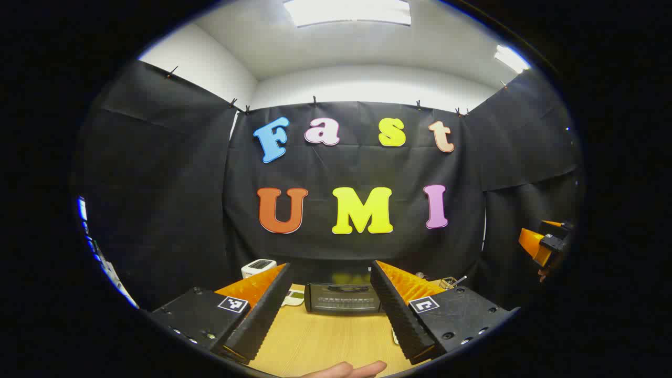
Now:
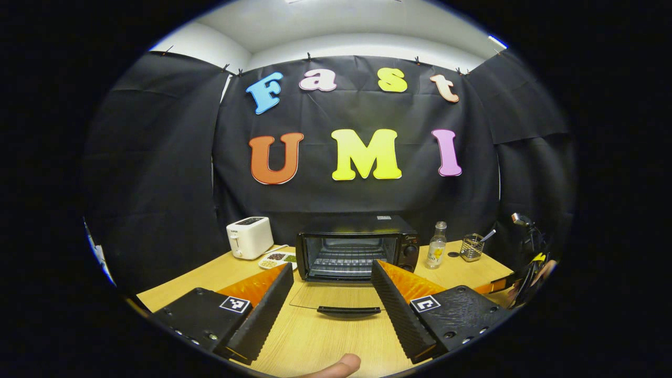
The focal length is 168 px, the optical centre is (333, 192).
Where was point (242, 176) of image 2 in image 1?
[251, 222]
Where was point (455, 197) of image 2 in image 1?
[440, 246]
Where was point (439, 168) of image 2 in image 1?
[427, 222]
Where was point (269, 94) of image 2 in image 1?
[275, 142]
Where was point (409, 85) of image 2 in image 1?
[407, 137]
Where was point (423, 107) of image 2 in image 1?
[418, 161]
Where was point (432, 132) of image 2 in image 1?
[424, 188]
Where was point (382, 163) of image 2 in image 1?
[377, 219]
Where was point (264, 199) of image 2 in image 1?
[271, 245]
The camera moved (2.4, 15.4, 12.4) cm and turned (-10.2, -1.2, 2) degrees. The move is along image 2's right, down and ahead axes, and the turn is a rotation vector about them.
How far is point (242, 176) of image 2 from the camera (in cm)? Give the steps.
Match in image 1: (251, 222)
Lens distortion: too large to triangulate
Estimated depth ≈ 81.1 cm
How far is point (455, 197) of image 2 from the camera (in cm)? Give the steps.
Match in image 1: (440, 246)
Lens distortion: too large to triangulate
Estimated depth ≈ 69.1 cm
